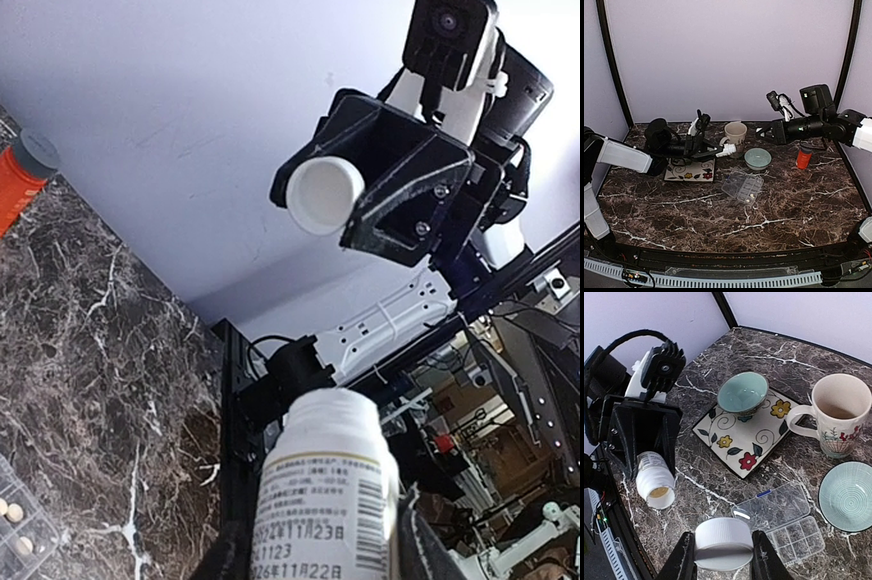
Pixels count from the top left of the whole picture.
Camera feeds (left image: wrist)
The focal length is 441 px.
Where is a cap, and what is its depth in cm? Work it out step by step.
Location: (325, 193)
Endpoints: (302, 228), (340, 159)
Size in pixels = sqrt((340 - 302)**2 + (228 - 159)**2) = 79 px
Actual size ~ 2.9 cm
Distance = focal length * actual size / size in pixels = 441 * 2.9 / 79 = 16.2 cm
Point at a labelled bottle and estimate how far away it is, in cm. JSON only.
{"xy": [325, 509], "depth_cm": 8.1}
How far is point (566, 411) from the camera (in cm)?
526.7
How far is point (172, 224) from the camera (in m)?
0.688
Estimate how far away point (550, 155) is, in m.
0.712
